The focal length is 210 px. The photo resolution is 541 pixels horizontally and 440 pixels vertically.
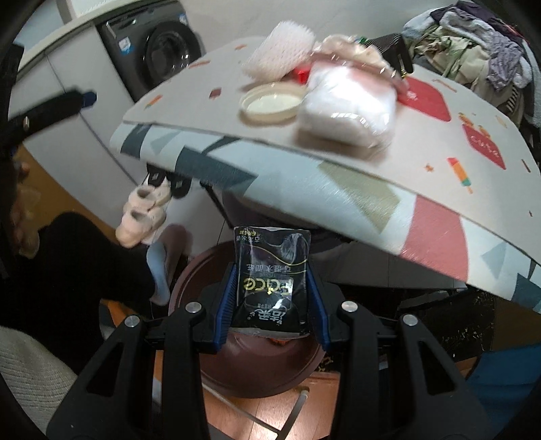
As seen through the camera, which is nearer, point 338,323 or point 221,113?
point 338,323

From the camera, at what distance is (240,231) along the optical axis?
0.407 ft

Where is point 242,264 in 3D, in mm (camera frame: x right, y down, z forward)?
(-16, 26, 113)

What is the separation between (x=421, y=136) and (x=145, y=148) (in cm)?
39.8

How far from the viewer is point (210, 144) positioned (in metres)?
0.238

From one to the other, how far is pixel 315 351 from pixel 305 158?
0.847 feet

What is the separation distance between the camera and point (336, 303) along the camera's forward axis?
82mm

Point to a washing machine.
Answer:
(162,47)

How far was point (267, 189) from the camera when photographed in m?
0.200

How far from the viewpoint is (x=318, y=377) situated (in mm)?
466

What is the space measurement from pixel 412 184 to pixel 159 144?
1.073ft

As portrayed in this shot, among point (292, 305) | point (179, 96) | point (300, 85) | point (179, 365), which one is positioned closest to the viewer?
point (179, 365)

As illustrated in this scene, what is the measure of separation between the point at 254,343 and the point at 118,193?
874 mm

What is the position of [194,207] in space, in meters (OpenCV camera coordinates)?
(-0.312, -0.039, 0.816)

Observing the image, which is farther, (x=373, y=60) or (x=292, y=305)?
(x=373, y=60)

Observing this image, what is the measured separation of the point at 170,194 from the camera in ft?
2.839

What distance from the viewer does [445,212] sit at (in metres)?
0.152

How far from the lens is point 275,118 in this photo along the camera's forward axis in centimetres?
23.0
